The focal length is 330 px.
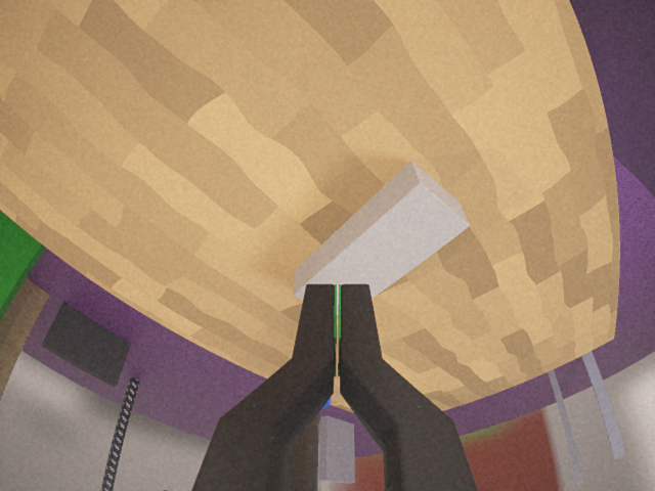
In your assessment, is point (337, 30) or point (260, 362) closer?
point (337, 30)

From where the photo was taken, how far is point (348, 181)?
9.34 inches

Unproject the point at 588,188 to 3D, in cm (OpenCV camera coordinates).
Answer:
(23.7, -5.1, 22.8)

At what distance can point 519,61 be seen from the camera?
0.17 meters

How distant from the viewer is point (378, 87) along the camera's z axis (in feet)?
0.61

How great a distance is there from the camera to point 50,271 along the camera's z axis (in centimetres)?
149.3

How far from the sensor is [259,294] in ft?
1.09

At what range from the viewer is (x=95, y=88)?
0.582 ft

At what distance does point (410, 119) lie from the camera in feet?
0.66

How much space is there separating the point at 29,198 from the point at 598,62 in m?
0.98

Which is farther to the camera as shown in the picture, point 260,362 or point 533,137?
point 260,362

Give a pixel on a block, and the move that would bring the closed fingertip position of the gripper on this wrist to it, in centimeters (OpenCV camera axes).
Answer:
[386, 235], offset (3.9, -2.8, 12.0)

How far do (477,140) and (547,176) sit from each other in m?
0.08

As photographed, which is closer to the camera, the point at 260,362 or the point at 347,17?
the point at 347,17

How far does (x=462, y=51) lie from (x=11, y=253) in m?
1.71

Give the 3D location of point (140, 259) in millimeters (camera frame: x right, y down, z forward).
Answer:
(-192, 14, 300)

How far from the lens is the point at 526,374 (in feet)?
1.66

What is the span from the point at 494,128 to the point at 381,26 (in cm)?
10.6
